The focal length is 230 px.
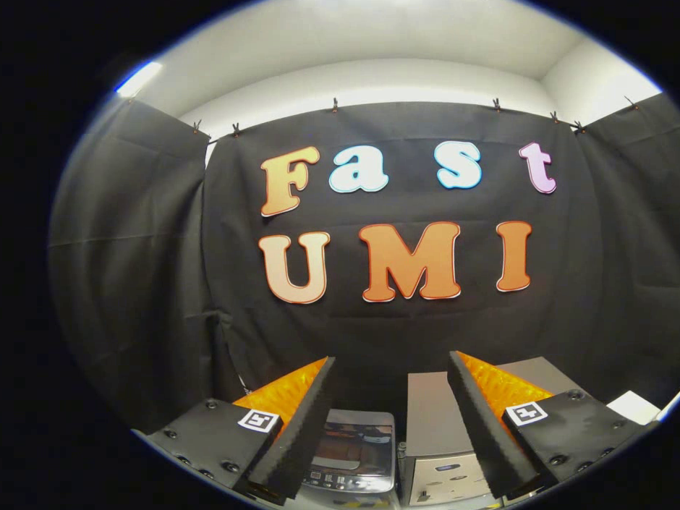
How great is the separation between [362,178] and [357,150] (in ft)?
0.51

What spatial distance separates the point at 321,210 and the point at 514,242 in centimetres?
78.4

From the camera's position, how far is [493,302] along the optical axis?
2.416 ft

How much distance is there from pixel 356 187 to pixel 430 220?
324mm

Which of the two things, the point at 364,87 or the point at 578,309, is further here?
the point at 364,87

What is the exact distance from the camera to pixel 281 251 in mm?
963

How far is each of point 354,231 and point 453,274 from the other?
416 mm

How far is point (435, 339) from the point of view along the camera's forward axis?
80.0 cm

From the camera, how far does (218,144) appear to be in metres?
1.05

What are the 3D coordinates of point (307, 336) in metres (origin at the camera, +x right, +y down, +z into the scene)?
(-0.156, 0.394, 0.944)

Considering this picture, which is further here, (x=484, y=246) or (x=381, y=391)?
(x=381, y=391)

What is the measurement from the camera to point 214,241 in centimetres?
100.3

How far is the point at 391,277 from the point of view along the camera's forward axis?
84.7cm

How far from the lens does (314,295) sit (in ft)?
3.04

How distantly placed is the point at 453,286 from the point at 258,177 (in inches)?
39.73

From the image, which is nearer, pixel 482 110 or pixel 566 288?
pixel 566 288

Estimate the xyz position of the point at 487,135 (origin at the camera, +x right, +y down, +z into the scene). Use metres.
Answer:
(0.605, -0.617, 0.732)

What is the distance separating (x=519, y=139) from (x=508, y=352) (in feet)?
3.67

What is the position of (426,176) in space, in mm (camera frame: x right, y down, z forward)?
(320, -355, 810)

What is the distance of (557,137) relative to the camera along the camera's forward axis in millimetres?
612

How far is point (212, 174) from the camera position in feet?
3.41
